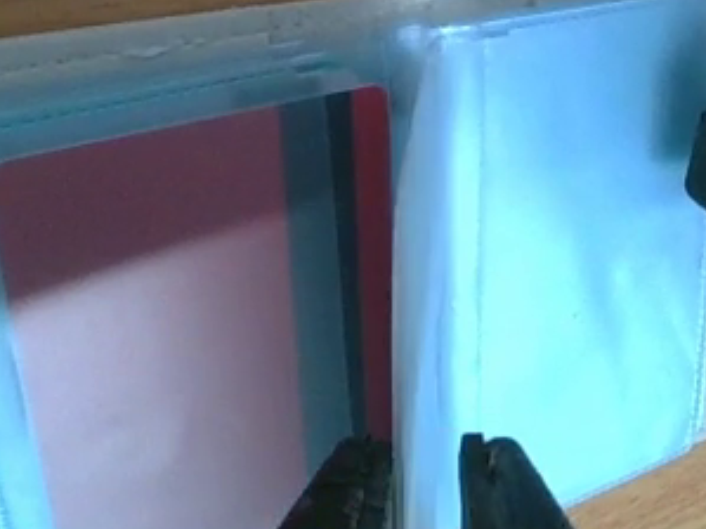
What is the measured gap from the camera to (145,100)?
4.71 inches

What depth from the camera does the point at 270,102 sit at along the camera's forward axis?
0.13m

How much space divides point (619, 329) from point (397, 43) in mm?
77

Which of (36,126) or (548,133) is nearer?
(36,126)

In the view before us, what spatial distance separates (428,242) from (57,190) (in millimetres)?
56

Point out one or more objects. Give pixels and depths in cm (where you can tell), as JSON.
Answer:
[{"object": "red card", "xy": [147, 357], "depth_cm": 13.5}, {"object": "clear leaf", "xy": [435, 263]}]

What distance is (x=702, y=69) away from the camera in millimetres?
158

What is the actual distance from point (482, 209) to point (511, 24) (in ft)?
0.10

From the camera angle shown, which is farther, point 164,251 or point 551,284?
point 551,284

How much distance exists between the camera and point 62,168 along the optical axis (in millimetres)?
118

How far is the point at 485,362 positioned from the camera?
16.1 cm

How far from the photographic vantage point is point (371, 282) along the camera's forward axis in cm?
14.6

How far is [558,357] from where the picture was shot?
0.559 ft

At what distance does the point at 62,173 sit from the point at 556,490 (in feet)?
0.40

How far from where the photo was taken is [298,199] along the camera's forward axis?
135mm

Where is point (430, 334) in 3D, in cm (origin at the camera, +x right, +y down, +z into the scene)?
(1.3, 1.1, 15.1)

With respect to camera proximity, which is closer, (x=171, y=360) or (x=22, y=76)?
(x=22, y=76)

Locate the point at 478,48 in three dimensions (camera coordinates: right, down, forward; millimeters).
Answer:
(19, -33, 137)
